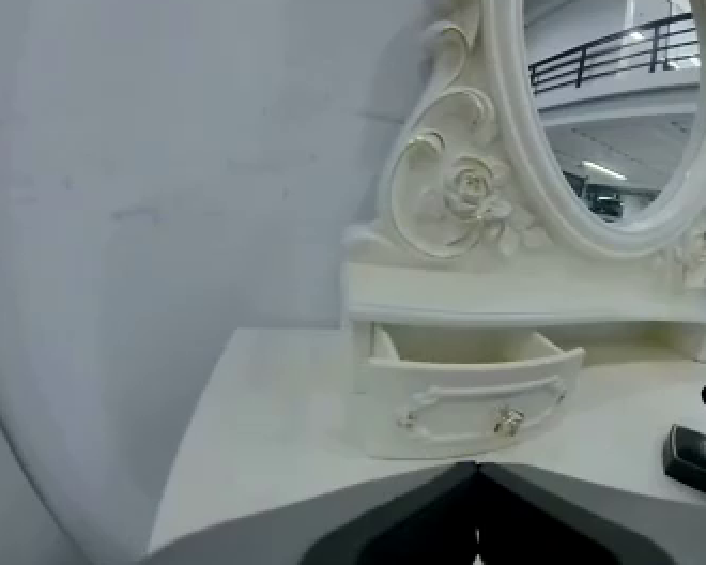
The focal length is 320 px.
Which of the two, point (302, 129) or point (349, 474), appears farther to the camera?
point (302, 129)

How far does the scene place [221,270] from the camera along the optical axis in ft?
1.33

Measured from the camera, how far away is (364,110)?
14.30 inches

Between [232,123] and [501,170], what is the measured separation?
1.019ft

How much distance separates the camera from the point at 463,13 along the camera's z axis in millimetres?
279

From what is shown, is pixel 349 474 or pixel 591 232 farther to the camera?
pixel 591 232

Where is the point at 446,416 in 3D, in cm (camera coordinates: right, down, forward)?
(5.6, 8.7, 19.2)

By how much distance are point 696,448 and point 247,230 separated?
0.51 meters

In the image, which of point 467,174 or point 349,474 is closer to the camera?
point 349,474

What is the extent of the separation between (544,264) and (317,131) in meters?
0.33

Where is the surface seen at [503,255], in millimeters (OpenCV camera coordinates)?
(182, -36, 367)

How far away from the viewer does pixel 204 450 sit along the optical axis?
217 millimetres

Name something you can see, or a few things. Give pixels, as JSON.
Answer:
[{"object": "ornate white oval mirror", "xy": [617, 65]}]

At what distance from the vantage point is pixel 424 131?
31.9cm

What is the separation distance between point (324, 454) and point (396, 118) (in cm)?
35.1

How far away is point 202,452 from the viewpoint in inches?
8.45

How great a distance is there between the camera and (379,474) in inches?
7.74

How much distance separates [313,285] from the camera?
1.344ft
